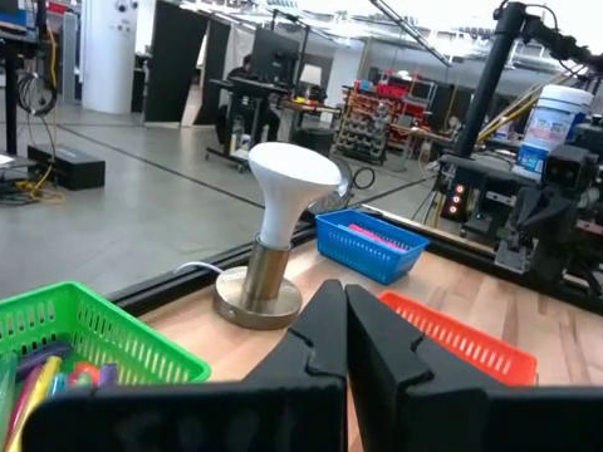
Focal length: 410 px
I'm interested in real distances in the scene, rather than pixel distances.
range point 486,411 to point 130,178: 236.7 cm
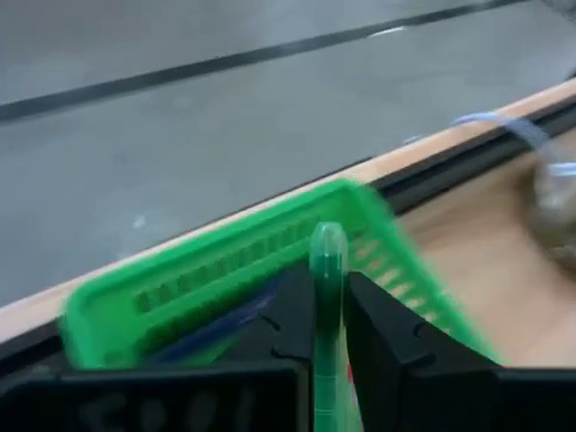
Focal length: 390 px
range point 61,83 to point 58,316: 144.1 cm
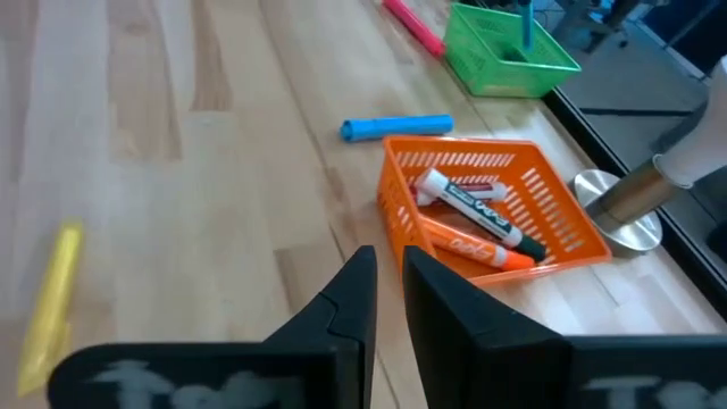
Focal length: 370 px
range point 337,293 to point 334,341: 1.7 cm
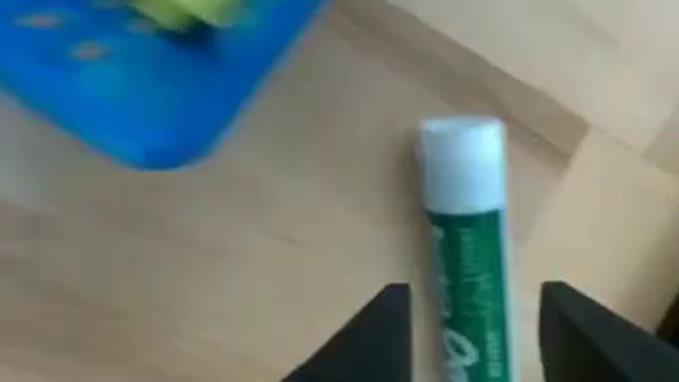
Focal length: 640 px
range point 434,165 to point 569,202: 4.0 cm
